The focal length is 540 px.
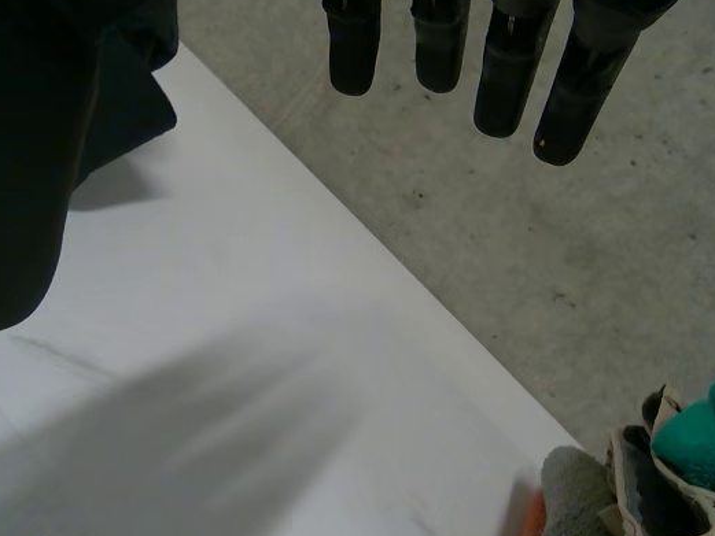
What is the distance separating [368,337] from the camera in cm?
44.5

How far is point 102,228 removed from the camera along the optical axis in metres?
0.303

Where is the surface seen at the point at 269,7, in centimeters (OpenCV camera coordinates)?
(-11.6, -34.3, 71.2)

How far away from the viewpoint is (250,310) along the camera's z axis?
0.348 m

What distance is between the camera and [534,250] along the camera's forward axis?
2.102 feet

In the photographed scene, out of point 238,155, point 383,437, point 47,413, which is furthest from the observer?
point 238,155

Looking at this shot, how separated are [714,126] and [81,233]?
1.962 ft

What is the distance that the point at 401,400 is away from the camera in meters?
0.400

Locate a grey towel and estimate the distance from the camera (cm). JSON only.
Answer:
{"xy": [577, 521], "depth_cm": 27.2}

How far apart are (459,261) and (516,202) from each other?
3.80 inches

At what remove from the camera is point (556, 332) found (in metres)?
0.644

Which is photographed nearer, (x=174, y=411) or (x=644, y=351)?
(x=174, y=411)

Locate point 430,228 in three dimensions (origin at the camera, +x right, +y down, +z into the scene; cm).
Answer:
(9.0, -4.9, 67.8)

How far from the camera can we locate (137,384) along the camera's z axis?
0.777ft

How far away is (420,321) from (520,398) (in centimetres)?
15.6

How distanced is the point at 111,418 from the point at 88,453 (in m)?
0.020

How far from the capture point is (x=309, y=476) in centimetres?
27.1

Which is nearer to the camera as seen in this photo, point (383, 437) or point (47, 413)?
point (47, 413)
